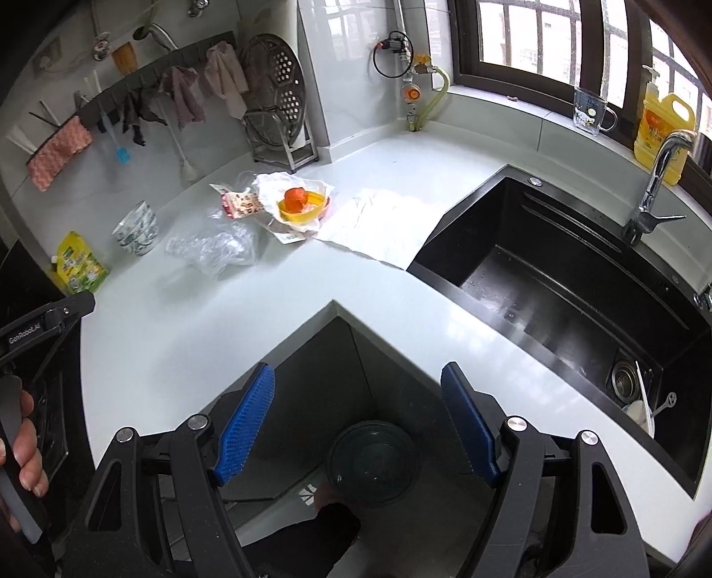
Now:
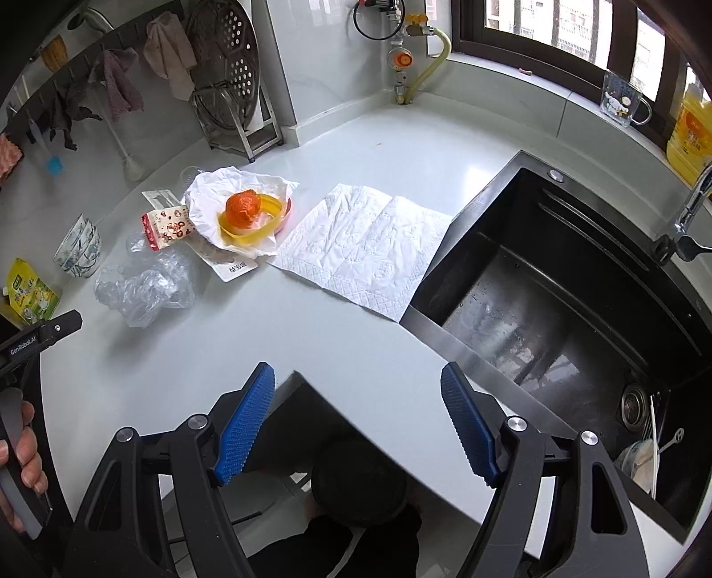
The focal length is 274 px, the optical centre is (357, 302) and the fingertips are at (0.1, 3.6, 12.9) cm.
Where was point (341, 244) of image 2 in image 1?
[366, 226]
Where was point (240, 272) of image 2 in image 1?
[294, 240]
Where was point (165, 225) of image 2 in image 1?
[239, 203]
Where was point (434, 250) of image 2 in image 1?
[431, 229]
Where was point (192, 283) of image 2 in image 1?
[254, 248]
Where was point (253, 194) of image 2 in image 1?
[303, 190]
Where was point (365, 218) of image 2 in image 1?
[383, 210]
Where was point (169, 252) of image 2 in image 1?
[240, 222]
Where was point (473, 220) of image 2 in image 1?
[462, 211]
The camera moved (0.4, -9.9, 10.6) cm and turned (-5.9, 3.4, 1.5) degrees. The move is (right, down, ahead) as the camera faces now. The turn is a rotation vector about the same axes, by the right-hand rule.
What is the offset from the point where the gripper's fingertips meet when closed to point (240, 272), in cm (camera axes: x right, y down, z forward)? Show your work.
In image 1: (294, 240)
Lens distortion: small
Corrected for the turn = (294, 240) rotated by (5.9, -3.4, -1.5) degrees = (272, 210)
Disparity in y = 210 - 272 = -62 px
Pixels from centre = 210 - 302 = -92 px
Depth = (focal length * move down - pixels from centre * move ahead) / disparity = (274 * (-9.9) - (-92) * 10.6) / (-62) = (-2712.6 - (-975.2)) / (-62) = -1737.4 / (-62) = 28.0 cm
Right of the camera ~ -12.9 cm
Down from the camera ~ -3.3 cm
Offset = (right, down, depth) - fingertips = (-12.9, -3.3, 28.0) - (0.1, 3.6, 12.9) = (-13.0, -6.9, 15.1) cm
Would the fingertips close on that exact spot? no
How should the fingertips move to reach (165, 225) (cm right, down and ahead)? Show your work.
In image 1: (239, 203)
Lens distortion: large, but it has little effect on this depth
Corrected for the turn = (239, 203) rotated by (5.9, -3.4, -1.5) degrees = (210, 170)
Disparity in y = 170 - 225 = -55 px
Pixels from centre = 170 - 302 = -132 px
Depth = (focal length * move down - pixels from centre * move ahead) / disparity = (274 * (-9.9) - (-132) * 10.6) / (-55) = (-2712.6 - (-1399.2)) / (-55) = -1313.4 / (-55) = 23.9 cm
Right of the camera ~ -21.1 cm
Down from the camera ~ -8.5 cm
Offset = (right, down, depth) - fingertips = (-21.1, -8.5, 23.9) - (0.1, 3.6, 12.9) = (-21.2, -12.1, 11.0) cm
Would the fingertips close on that exact spot? no
